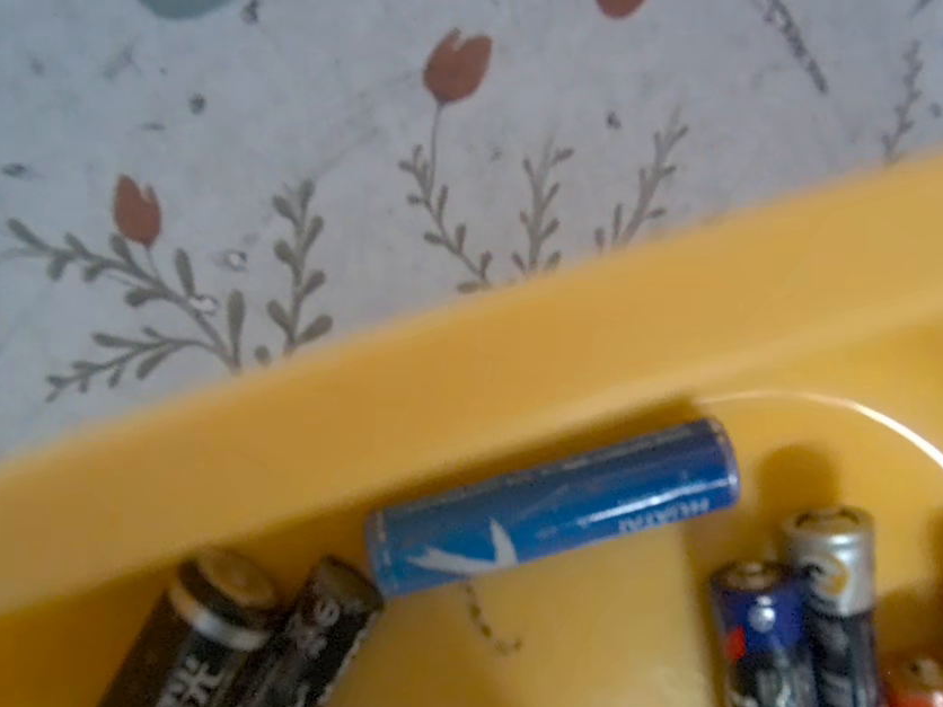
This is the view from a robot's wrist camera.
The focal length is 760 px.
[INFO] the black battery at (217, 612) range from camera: 87mm
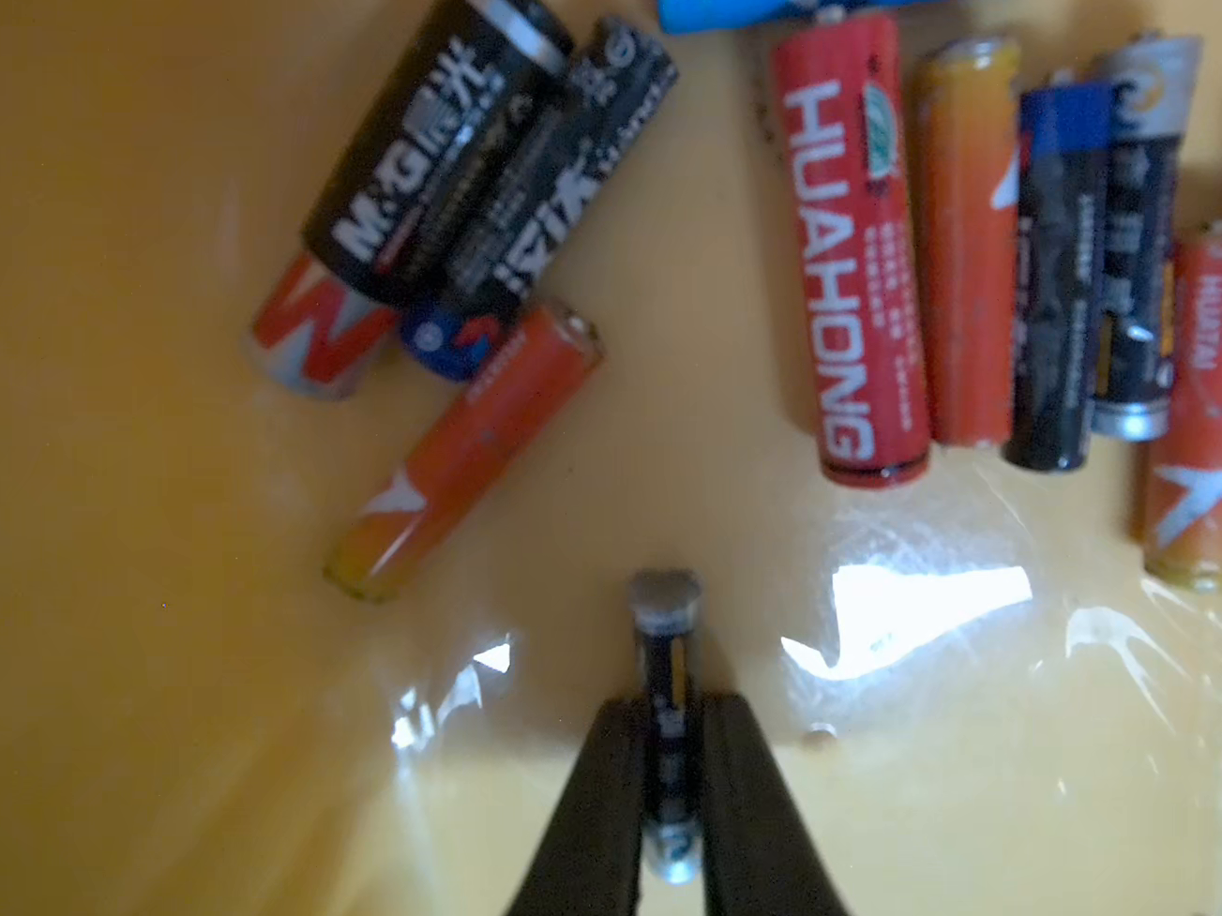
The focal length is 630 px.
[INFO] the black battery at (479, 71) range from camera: 65mm
